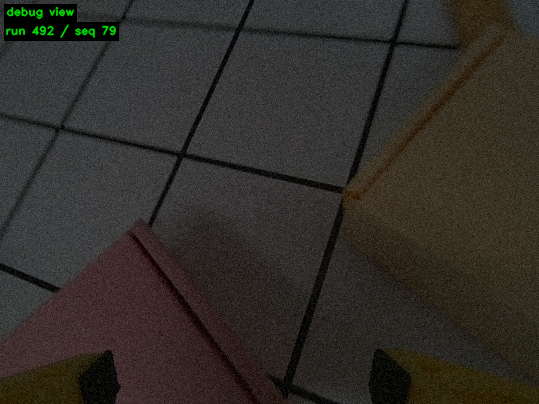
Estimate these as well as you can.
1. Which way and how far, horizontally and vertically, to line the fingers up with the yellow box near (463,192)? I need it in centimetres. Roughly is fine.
right: 8 and up: 2
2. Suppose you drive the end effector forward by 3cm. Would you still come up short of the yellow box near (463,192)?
Yes.
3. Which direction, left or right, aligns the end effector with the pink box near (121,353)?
left
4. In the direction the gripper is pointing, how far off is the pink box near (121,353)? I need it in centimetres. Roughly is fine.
5
